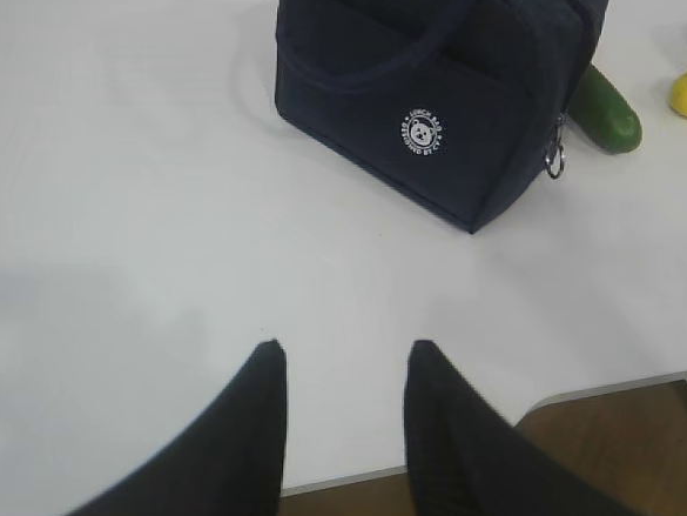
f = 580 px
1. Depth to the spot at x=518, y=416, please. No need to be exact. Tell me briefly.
The camera is 0.37 meters from the spot at x=518, y=416.
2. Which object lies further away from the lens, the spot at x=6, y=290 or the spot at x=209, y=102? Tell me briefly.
My answer is the spot at x=209, y=102.
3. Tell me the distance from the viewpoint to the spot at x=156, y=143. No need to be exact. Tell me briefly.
About 0.49 meters.
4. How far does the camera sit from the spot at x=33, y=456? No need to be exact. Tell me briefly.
0.34 meters or so.
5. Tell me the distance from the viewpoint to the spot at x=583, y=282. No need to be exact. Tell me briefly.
I'd estimate 0.43 meters.
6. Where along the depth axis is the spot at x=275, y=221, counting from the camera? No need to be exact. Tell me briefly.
0.45 meters from the camera.
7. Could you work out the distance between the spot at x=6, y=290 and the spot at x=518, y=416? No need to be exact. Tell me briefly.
It's about 0.35 meters.
